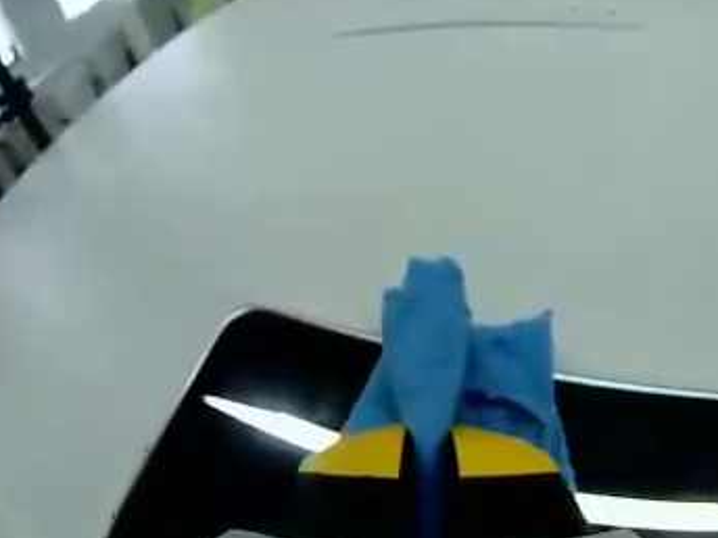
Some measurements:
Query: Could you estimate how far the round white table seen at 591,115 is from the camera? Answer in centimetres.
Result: 21.8 cm
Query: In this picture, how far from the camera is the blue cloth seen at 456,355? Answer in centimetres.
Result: 11.5 cm
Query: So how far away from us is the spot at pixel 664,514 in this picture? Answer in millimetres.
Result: 91 mm
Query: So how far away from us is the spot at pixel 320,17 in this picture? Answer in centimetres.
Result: 48.1 cm
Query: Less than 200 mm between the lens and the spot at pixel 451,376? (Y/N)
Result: Y
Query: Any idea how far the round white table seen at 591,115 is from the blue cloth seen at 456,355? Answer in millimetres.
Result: 186 mm
